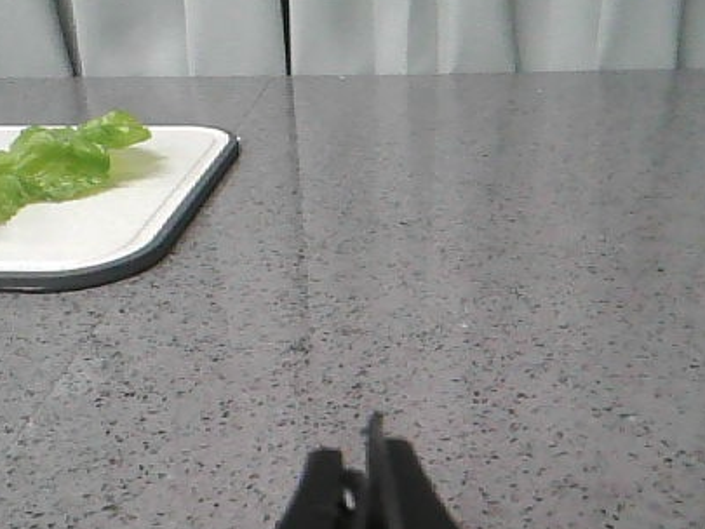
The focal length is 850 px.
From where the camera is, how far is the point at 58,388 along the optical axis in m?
0.31

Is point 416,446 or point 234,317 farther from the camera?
point 234,317

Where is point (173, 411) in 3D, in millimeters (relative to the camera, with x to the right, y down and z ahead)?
(-61, 50, 291)

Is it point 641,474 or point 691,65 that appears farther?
point 691,65

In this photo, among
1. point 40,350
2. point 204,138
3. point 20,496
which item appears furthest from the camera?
point 204,138

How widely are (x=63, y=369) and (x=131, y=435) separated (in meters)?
0.06

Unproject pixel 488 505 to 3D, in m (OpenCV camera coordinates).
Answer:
(0.039, 0.069, 0.244)

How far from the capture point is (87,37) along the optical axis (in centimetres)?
77.2

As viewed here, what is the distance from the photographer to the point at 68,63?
78.7cm

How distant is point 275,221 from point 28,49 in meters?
0.45

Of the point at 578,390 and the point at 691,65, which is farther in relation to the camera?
the point at 691,65

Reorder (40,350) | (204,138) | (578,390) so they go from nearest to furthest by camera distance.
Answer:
(578,390), (40,350), (204,138)

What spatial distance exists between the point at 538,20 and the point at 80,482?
0.60 meters

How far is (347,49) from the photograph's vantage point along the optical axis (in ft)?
2.50

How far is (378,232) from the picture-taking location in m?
0.43

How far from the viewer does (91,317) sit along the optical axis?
355 mm

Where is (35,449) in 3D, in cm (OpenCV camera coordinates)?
(-10.1, 5.9, 27.4)

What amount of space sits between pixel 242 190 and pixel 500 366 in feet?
0.75

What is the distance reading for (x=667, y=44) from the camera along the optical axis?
0.73 meters

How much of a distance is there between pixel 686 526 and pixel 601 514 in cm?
2.2

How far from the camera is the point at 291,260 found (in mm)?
402

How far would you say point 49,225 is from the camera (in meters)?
0.43

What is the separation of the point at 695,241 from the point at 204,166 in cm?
27.4
